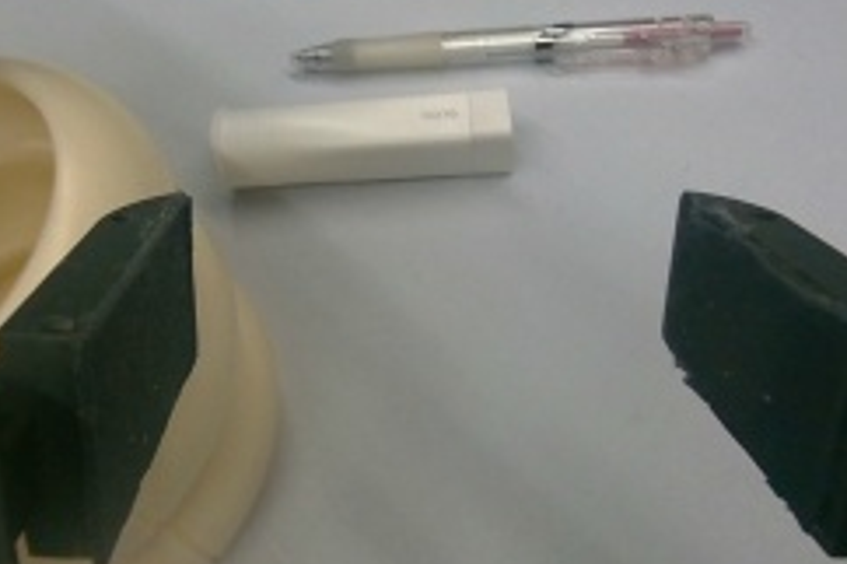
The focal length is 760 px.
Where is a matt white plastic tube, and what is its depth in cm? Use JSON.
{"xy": [432, 134], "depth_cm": 21.8}
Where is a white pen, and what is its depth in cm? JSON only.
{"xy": [659, 40], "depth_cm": 24.0}
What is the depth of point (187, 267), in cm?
9.8
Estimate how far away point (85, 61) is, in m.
0.296
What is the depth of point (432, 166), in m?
0.225
